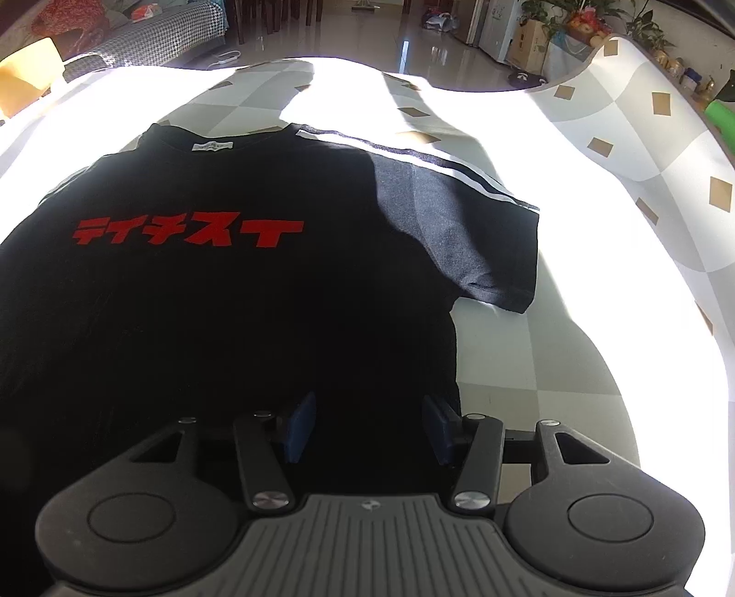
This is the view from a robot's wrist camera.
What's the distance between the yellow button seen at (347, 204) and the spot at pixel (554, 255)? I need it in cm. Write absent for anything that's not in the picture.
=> absent
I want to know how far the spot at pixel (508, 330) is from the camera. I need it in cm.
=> about 21.1 cm
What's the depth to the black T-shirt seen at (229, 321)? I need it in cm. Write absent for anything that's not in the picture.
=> about 18.9 cm
